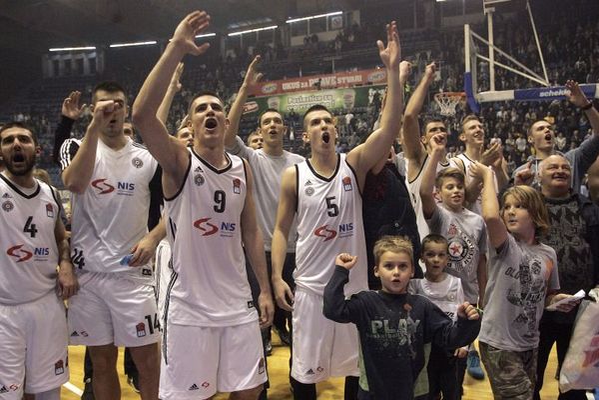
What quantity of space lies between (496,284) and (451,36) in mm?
20198

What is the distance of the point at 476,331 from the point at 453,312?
2.87ft

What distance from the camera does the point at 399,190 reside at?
353 cm

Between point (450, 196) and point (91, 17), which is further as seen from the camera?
point (91, 17)

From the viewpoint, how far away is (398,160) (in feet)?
14.6

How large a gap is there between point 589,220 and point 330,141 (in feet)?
5.94

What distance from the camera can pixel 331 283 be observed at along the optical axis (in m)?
2.86

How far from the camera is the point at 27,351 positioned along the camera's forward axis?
125 inches

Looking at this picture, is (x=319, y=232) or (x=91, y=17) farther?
(x=91, y=17)

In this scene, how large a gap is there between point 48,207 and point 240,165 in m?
1.26

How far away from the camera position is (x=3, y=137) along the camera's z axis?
10.8 feet

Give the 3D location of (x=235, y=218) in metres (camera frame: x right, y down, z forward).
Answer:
(-0.36, 0.10, 3.08)

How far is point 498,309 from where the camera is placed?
3.40 m

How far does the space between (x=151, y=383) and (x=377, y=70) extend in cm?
1705

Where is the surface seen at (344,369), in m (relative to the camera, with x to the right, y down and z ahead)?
(0.28, 1.03, 3.33)

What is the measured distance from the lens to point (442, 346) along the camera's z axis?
2855 millimetres

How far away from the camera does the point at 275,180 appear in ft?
16.0

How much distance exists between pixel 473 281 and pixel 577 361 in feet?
3.97

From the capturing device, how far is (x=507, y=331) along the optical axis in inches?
132

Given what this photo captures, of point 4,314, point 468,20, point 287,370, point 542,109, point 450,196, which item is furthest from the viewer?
point 468,20

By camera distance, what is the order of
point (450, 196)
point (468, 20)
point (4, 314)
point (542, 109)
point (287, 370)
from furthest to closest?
point (468, 20) > point (542, 109) > point (287, 370) > point (450, 196) > point (4, 314)

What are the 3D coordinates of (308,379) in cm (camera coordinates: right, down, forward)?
(6, 109, 332)

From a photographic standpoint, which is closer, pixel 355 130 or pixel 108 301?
pixel 108 301
